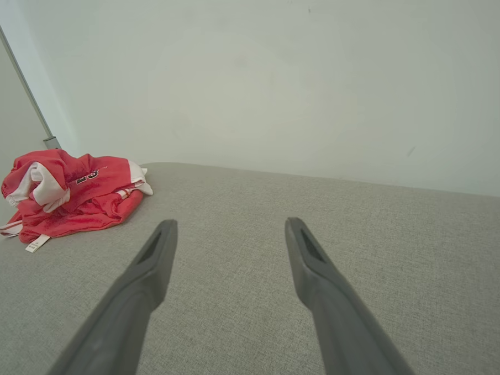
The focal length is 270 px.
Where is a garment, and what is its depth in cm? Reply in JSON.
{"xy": [72, 194], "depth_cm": 43.3}
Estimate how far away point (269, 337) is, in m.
0.214
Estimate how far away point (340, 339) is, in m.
0.066
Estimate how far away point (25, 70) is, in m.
0.878
